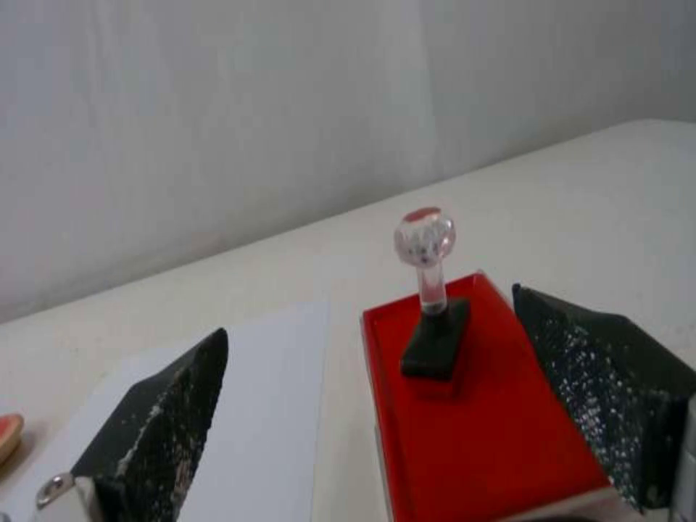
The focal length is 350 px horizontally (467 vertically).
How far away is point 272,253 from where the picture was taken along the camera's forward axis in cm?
45.8

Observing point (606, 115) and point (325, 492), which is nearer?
point (325, 492)

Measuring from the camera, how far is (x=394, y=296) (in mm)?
311

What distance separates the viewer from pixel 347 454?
0.631 ft

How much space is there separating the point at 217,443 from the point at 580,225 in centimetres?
32.6

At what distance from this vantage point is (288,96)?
48.8cm

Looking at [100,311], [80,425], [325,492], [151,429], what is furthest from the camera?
[100,311]

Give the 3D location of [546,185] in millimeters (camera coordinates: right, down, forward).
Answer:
(230, -68, 407)

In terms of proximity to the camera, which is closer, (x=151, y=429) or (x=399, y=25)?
(x=151, y=429)

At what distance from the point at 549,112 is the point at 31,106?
2.380 feet

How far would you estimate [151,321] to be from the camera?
1.313 ft

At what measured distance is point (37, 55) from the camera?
46.6 centimetres

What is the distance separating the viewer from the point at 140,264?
0.550m

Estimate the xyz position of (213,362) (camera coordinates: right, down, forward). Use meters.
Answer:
(-0.041, 0.023, 0.107)

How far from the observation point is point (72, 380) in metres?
0.338

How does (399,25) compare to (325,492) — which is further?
(399,25)

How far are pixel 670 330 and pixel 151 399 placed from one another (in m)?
0.257

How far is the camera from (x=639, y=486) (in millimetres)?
76

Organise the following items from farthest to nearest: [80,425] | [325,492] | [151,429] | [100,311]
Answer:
[100,311] → [80,425] → [325,492] → [151,429]

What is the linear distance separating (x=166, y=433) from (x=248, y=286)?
331mm

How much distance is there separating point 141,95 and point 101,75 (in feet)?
0.176

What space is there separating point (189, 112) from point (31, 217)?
0.926 ft

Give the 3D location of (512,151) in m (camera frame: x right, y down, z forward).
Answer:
(0.238, -0.121, 0.508)
